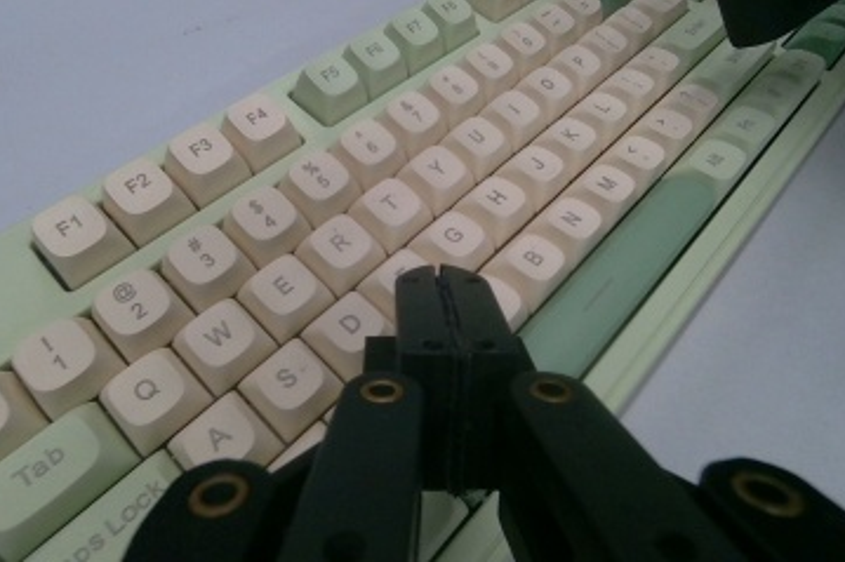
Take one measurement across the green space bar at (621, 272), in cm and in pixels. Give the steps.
True span ≈ 1.7 cm
Opposite edges: (596, 250), (645, 294)
Span in the image = √((645 − 596)² + (294 − 250)²) = 66 px
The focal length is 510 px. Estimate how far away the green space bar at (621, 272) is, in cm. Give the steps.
Depth = focal length × true span / span in the image = 510 × 1.7 / 66 = 13.1 cm
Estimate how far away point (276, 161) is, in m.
0.151
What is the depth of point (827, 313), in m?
0.161
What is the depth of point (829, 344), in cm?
15.5
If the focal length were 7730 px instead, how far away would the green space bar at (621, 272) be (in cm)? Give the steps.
Depth = focal length × true span / span in the image = 7730 × 1.7 / 66 = 199.1 cm
